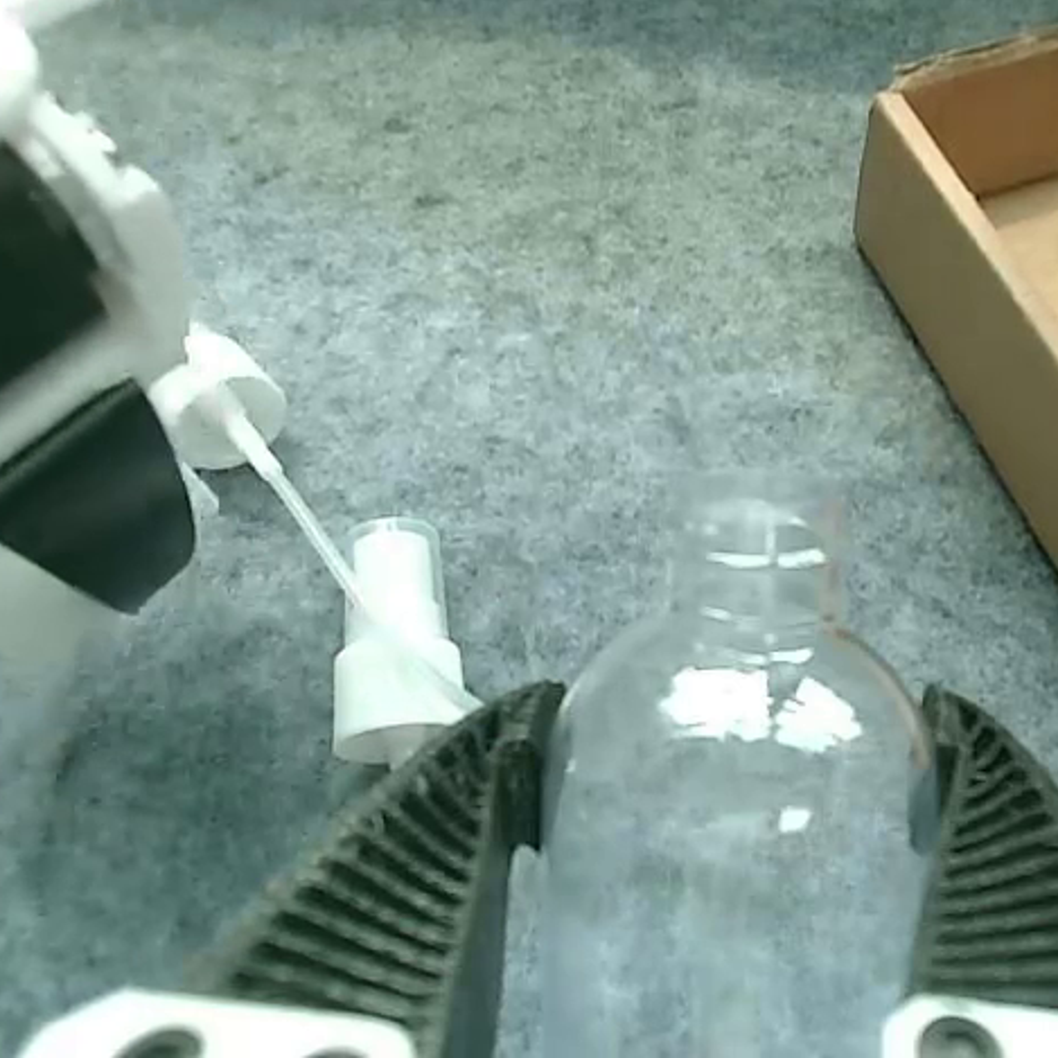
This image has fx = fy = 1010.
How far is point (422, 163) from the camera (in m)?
0.253
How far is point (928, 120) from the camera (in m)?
0.220
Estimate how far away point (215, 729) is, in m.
0.188
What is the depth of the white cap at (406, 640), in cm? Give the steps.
Real size ≈ 1.8 cm
Endpoints: (346, 640), (447, 640)
Size in pixels = 447 - 346 = 101 px
Distance = focal length × real size / size in pixels = 1010 × 1.8 / 101 = 18.0 cm
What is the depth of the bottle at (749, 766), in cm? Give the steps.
Real size ≈ 4.2 cm
Endpoints: (549, 766), (930, 766)
Size in pixels = 930 - 549 = 381 px
Distance = focal length × real size / size in pixels = 1010 × 4.2 / 381 = 11.1 cm
